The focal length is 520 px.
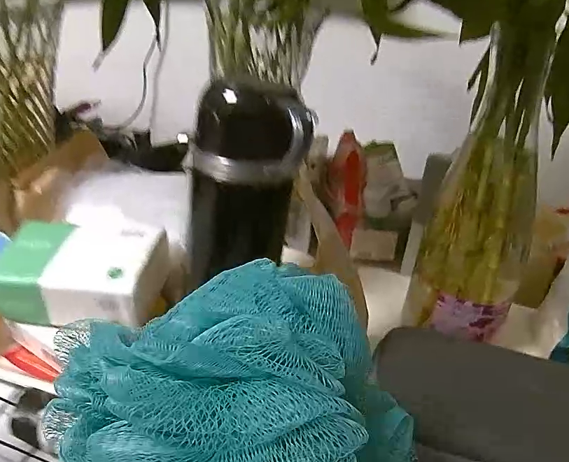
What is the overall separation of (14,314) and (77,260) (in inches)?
2.85

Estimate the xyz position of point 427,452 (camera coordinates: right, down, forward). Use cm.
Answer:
(8.4, 12.2, 27.2)

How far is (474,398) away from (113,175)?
429 millimetres

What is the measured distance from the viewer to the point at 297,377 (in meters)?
0.105

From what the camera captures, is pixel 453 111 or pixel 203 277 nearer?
pixel 203 277

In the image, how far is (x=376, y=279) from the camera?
0.598m

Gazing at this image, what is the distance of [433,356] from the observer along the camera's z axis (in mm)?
363

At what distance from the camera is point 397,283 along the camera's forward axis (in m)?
0.597

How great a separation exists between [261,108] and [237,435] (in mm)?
218

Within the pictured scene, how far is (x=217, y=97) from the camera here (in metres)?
0.294

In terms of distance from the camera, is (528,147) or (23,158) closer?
(528,147)

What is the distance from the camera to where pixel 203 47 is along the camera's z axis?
0.991m

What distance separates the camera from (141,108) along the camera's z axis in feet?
3.433

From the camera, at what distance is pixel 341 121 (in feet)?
3.081

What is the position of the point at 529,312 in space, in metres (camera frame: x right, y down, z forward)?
(0.291, 0.084, 0.572)

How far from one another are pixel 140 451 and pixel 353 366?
0.181 ft

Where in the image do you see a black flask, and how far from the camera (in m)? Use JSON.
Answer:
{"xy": [243, 189], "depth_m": 0.302}

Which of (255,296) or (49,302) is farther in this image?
(49,302)
